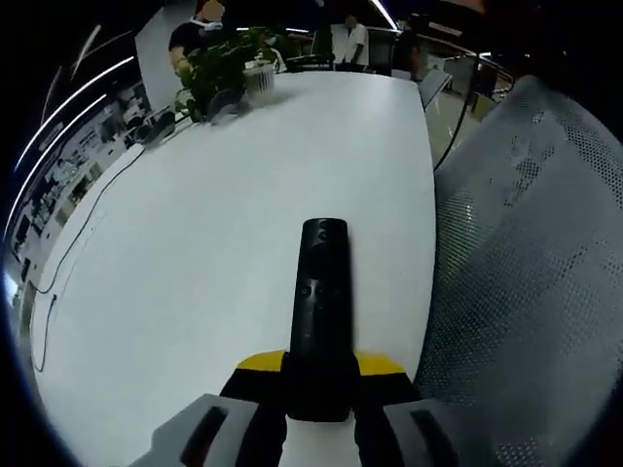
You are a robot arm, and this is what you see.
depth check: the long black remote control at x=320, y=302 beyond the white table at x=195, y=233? No
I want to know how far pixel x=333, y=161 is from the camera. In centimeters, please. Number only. 25.3
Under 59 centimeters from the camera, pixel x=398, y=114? Yes
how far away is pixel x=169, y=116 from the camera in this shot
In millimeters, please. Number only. 394
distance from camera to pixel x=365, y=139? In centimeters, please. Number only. 29.0
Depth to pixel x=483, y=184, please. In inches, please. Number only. 5.8
